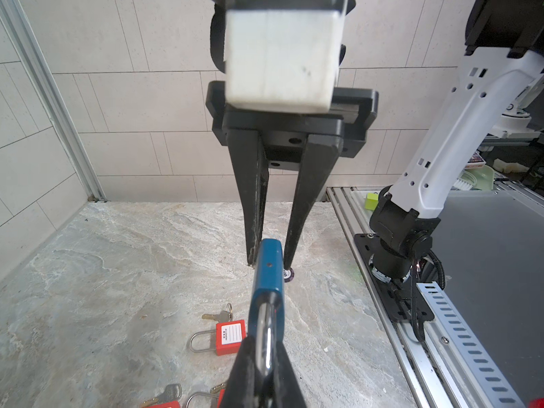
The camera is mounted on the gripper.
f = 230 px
From the lens, the spot at column 405, row 123 is about 651 millimetres away.
Looking at the spot at column 499, row 136 and the spot at column 89, row 294, what sits nearer the lens is the spot at column 89, row 294.
Relative to the camera, the spot at column 252, row 249 sits at a depth of 148 millimetres.
